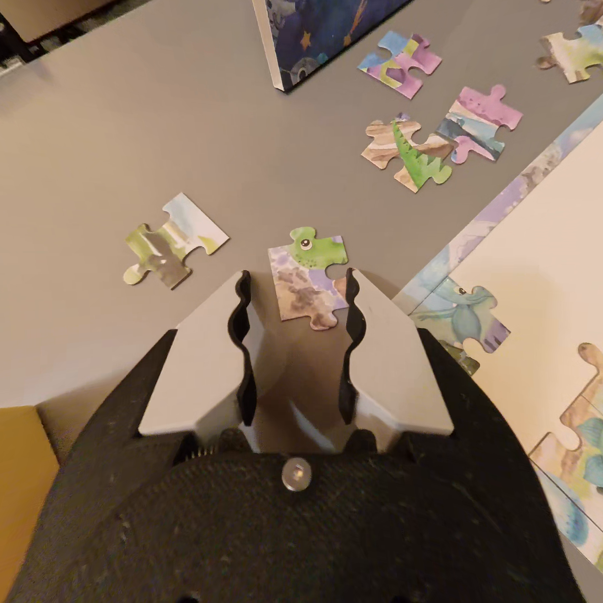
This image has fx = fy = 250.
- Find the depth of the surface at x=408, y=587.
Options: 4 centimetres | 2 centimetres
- 4 centimetres
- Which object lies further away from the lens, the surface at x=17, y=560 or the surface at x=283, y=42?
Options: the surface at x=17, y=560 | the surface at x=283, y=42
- the surface at x=283, y=42
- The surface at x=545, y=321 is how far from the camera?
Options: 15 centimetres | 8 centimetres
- 15 centimetres
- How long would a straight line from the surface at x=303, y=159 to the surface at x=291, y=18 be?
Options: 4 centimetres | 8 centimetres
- 8 centimetres
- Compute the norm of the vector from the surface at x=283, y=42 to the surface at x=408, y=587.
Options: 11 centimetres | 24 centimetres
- 24 centimetres
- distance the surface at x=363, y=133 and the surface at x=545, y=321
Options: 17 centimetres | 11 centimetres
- 17 centimetres
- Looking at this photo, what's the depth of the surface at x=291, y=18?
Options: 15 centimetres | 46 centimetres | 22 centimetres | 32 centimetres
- 15 centimetres
